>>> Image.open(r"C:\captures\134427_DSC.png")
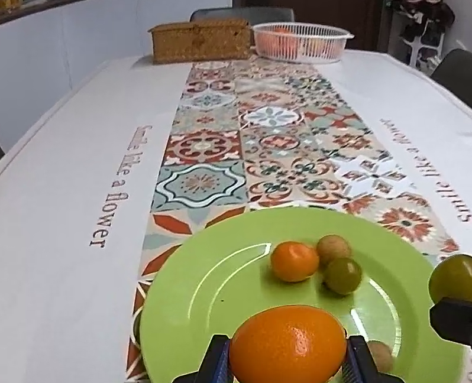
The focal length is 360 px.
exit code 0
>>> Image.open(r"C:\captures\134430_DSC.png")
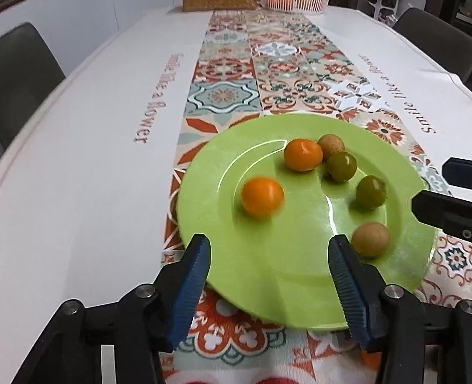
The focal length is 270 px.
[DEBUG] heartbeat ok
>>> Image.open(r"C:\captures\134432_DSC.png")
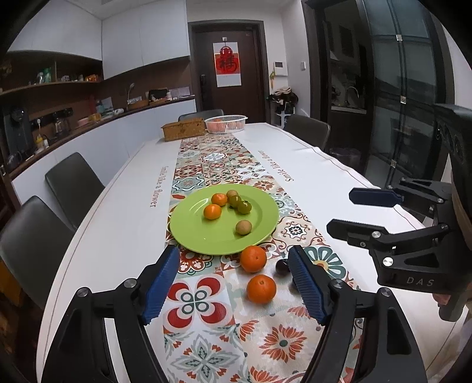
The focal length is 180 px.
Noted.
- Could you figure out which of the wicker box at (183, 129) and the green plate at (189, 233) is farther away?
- The wicker box, it's more distant.
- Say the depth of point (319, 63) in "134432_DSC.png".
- Roughly 1373 millimetres.
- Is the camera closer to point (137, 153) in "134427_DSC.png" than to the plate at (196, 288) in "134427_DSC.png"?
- no
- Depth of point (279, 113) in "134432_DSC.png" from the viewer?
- Depth: 2024 millimetres.
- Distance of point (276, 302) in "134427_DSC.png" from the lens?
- It's roughly 246 millimetres from the lens.
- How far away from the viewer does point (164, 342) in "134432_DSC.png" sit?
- 169 millimetres.
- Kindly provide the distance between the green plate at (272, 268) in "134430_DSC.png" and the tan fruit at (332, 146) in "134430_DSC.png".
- My estimate is 125 millimetres.
